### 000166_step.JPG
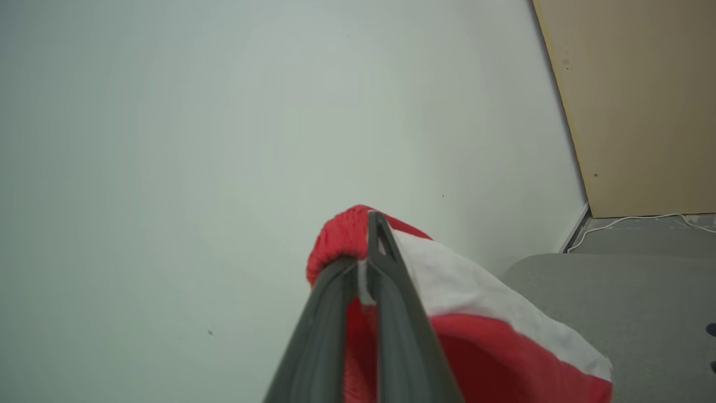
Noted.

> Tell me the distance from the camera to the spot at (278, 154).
46.2 cm
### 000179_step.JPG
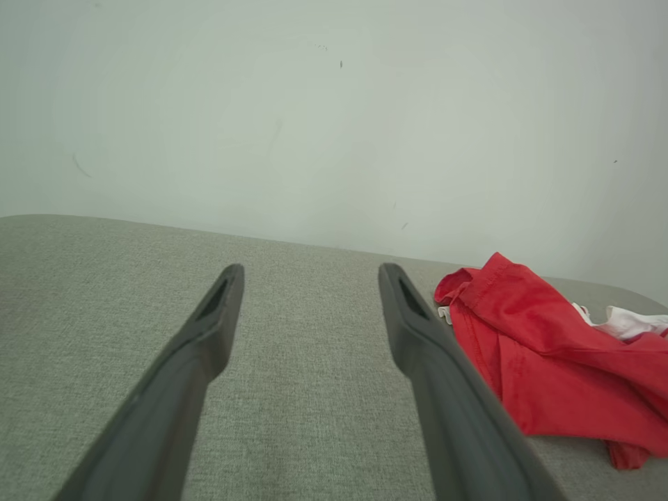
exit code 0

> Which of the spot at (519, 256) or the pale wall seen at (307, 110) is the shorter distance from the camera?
the pale wall seen at (307, 110)
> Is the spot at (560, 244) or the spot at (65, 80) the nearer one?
the spot at (65, 80)
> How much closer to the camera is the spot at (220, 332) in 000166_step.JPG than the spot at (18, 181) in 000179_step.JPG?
10.4 cm
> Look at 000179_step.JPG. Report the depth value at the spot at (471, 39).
51.2 cm
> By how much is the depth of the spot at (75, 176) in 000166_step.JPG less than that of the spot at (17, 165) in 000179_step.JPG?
15.1 cm
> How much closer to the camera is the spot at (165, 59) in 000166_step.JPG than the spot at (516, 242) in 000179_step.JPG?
29.0 cm
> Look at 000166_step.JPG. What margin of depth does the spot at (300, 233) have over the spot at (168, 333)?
11.6 cm
